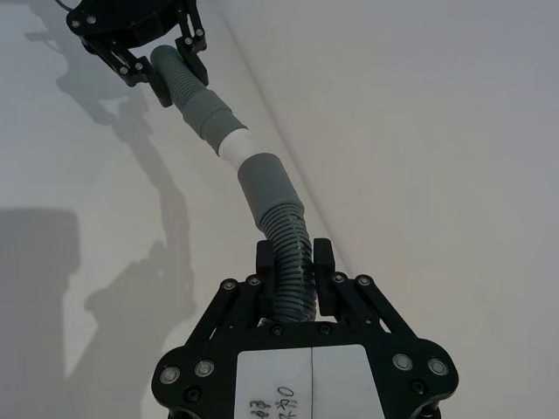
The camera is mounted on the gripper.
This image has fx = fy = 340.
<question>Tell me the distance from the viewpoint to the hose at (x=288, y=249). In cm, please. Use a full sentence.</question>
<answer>The depth of the hose at (x=288, y=249) is 16.7 centimetres.</answer>
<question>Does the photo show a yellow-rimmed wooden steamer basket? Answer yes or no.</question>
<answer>No</answer>
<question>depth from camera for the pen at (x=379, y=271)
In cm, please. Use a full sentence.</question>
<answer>No pen in view, so I can't say.</answer>
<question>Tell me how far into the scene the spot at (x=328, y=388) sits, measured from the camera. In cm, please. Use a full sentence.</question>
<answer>The depth of the spot at (x=328, y=388) is 9.9 centimetres.</answer>
